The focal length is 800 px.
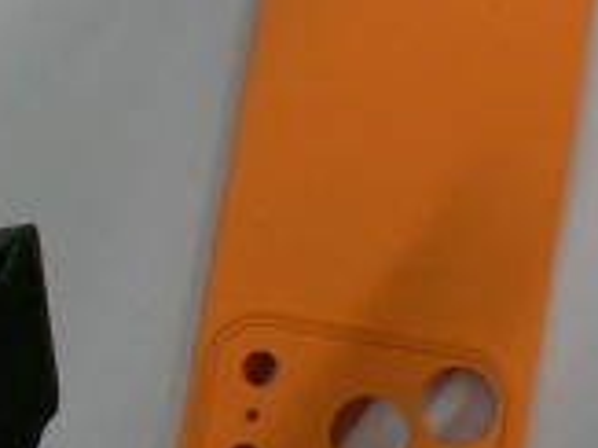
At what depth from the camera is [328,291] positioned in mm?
174

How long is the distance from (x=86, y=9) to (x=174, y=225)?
56 mm

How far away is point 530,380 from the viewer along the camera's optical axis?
0.556ft

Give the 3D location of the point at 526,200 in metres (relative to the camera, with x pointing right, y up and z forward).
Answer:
(0.051, 0.005, 0.174)

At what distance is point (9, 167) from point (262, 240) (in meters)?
0.065

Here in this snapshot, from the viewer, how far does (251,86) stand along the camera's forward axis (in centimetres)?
18.2

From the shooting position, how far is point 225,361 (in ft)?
0.573

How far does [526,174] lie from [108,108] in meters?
0.099

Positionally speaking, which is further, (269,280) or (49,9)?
(49,9)

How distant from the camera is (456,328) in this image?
0.563ft

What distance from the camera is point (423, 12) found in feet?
0.589

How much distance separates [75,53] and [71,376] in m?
0.076

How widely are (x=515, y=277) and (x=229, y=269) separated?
2.49 inches

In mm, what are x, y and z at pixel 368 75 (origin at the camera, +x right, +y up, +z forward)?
(16, 33, 179)

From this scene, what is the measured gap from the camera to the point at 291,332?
0.174 m

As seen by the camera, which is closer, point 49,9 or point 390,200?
point 390,200

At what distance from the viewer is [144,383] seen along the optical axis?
0.187 m

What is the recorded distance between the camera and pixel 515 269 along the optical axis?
172 mm

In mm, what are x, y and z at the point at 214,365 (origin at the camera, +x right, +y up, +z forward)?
(-18, -31, 175)

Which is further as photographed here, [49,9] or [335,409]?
[49,9]
